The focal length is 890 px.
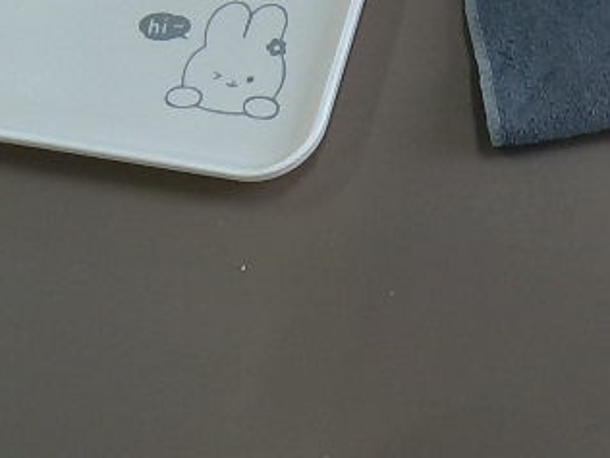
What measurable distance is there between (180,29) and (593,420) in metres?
0.284

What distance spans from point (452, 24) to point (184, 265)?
0.171 meters

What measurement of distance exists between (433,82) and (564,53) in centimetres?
6.2

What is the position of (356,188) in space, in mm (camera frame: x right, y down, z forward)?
(24, -19, 415)

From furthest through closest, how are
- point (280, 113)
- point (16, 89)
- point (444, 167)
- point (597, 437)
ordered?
1. point (16, 89)
2. point (280, 113)
3. point (444, 167)
4. point (597, 437)

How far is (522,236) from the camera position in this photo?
0.382 m

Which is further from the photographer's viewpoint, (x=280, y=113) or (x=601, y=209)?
(x=280, y=113)

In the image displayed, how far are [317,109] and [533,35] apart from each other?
106 mm

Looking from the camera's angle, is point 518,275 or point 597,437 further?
point 518,275

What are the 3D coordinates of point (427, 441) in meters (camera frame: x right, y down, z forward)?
(0.050, 0.088, 0.360)

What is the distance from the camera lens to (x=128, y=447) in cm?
39.9

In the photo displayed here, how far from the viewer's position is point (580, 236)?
37.4 centimetres

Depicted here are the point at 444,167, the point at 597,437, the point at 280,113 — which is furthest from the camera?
the point at 280,113

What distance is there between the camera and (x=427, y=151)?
0.411 metres

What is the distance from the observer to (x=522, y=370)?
0.359 meters

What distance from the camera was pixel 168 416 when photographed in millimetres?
399

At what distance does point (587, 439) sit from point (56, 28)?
1.131ft

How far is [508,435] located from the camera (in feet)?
1.152

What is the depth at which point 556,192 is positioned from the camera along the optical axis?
0.385m

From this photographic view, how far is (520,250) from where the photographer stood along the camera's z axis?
0.380 m

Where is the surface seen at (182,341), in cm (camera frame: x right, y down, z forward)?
(-5.5, 5.1, 41.1)

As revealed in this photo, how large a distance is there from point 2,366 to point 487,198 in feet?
0.778

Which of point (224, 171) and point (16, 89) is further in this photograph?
point (16, 89)
